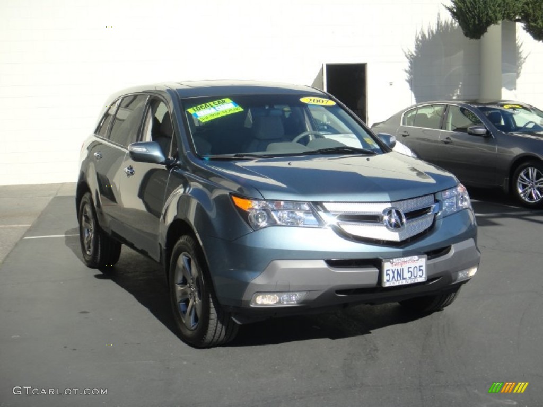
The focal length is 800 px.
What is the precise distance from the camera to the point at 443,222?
510 cm

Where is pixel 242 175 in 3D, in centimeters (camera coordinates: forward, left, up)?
(508, 19, 18)

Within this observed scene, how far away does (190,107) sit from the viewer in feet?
19.9

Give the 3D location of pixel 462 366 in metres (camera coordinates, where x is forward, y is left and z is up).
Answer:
(4.80, -1.14, -0.98)

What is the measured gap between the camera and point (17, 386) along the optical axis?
4.72 meters

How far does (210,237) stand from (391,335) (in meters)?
1.50

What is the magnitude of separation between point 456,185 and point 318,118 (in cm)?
142

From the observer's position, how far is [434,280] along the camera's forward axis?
16.5 ft

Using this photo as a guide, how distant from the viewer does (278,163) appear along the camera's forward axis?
5.40 metres

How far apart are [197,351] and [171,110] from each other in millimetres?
1890

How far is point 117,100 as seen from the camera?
7.64 metres

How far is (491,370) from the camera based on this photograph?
4734 millimetres

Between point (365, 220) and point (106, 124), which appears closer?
point (365, 220)

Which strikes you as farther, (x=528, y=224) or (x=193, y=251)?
(x=528, y=224)

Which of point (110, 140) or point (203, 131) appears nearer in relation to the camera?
point (203, 131)

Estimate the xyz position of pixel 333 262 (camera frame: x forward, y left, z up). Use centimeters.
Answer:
(471, -37, -34)

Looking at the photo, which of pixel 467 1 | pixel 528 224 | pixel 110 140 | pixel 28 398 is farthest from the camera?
pixel 467 1

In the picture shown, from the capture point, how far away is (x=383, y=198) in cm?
484

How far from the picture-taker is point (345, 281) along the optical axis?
4.70 meters

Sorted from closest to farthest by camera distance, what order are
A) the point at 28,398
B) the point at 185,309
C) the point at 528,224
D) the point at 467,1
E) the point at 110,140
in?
1. the point at 28,398
2. the point at 185,309
3. the point at 110,140
4. the point at 528,224
5. the point at 467,1

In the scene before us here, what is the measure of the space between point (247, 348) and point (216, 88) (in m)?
2.19

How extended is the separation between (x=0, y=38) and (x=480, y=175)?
30.7 ft

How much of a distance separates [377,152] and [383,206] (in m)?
1.33
